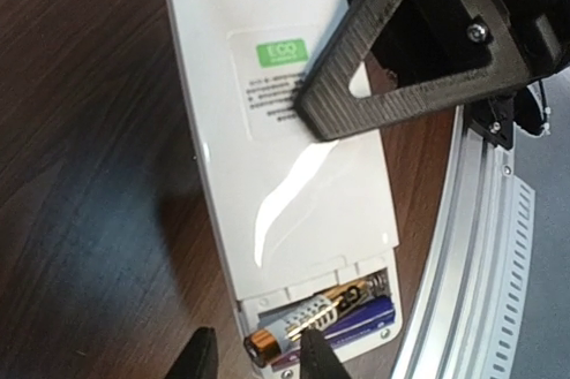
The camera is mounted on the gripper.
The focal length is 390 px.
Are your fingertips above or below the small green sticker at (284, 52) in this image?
below

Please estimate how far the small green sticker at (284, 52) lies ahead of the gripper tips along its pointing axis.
4.2 centimetres

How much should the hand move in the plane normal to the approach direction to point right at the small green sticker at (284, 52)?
right 0.7 centimetres, then up 6.7 centimetres

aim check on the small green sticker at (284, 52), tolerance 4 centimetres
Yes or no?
no

